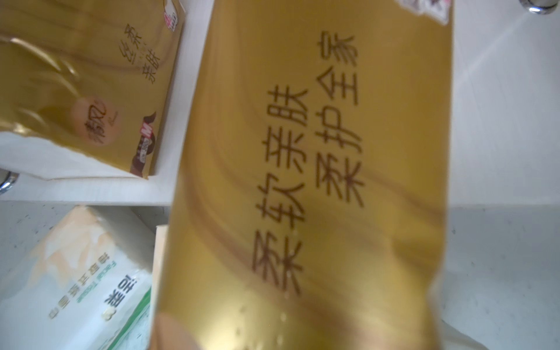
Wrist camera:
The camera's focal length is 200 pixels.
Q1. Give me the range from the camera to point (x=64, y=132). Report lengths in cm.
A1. About 9.3 centimeters from the camera.

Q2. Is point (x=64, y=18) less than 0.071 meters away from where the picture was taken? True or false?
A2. False.

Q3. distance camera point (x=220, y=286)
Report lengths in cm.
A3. Approximately 7.0 centimeters.

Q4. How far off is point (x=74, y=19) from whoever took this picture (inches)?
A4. That's 3.8 inches.

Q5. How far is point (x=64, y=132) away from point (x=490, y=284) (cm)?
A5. My estimate is 33.7 centimeters.

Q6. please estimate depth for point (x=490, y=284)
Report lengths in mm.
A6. Point (x=490, y=284) sits about 187 millimeters away.

